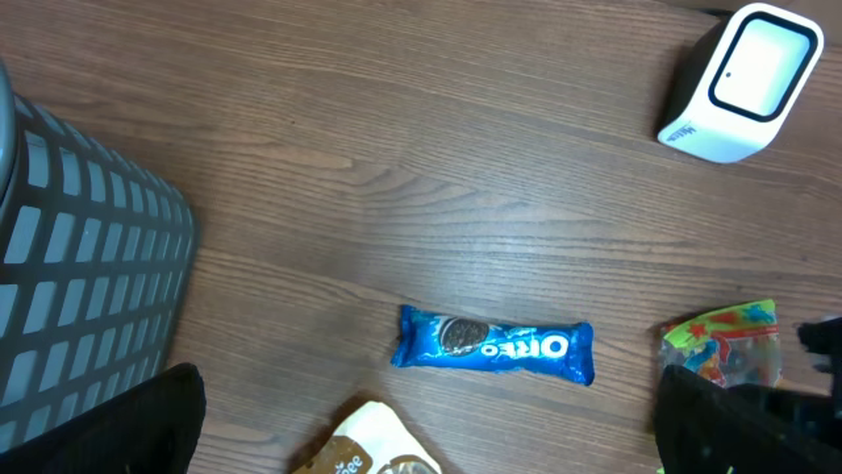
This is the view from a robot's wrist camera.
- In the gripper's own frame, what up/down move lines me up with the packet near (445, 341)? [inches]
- Down 7.4 inches.
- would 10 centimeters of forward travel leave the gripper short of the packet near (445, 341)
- Yes.
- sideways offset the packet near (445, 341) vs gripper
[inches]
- Right 0.8 inches.
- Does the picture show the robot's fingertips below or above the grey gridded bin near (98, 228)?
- Below.
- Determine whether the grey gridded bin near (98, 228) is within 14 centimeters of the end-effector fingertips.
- No.
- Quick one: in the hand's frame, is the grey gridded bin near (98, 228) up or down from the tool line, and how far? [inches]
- Down 1.1 inches.
